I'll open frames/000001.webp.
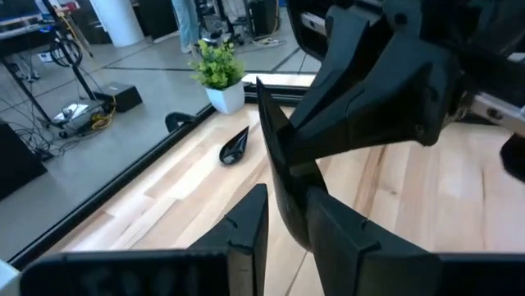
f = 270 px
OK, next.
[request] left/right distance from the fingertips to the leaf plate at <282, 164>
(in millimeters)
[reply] Left 2mm.
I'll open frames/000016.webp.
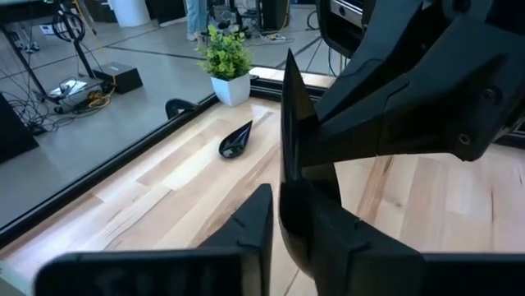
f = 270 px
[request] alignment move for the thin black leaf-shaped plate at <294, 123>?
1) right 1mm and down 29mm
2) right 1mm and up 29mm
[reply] 2
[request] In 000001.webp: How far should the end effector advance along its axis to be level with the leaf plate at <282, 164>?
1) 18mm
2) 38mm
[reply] 1
